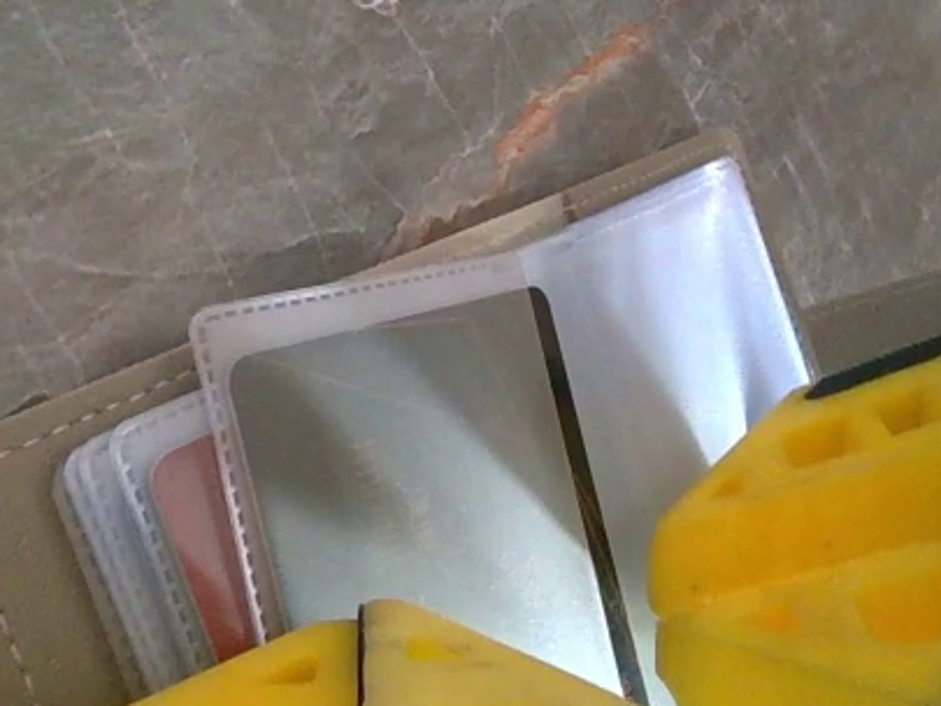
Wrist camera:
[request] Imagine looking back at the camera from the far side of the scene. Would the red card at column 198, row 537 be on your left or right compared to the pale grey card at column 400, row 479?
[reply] right
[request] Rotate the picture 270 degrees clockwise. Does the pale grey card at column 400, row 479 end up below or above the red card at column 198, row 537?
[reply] above
